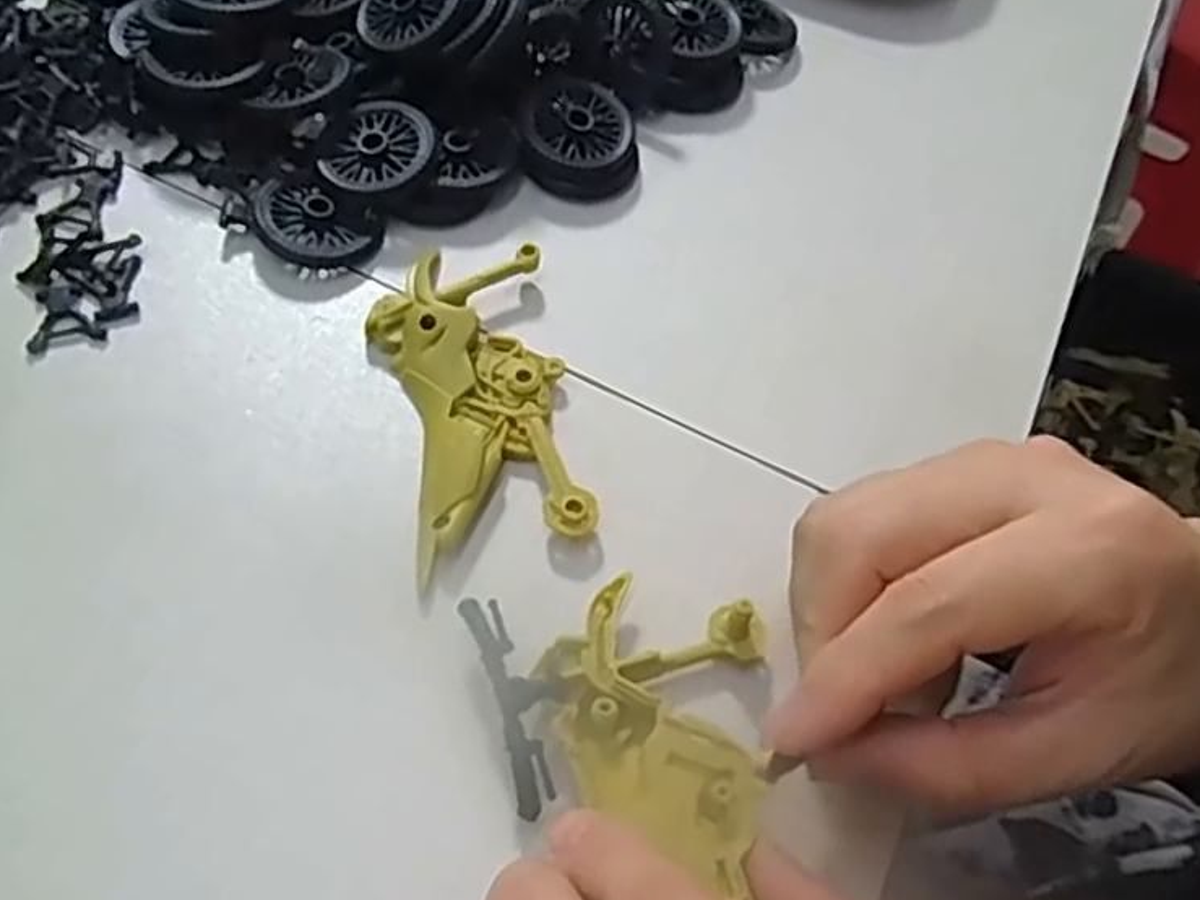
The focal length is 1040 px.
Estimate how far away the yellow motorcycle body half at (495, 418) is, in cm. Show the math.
Edges: (522, 244), (589, 538)
True size ≈ 8.1 cm
Size in pixels = √((589 - 522)² + (538 - 244)²) = 302 px
Distance = focal length × true size / size in pixels = 1040 × 8.1 / 302 = 27.9 cm
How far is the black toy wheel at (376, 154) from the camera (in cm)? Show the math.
Edges: (316, 160), (434, 160)
True size ≈ 3.6 cm
Size in pixels = 434 - 316 = 118 px
Distance = focal length × true size / size in pixels = 1040 × 3.6 / 118 = 31.7 cm
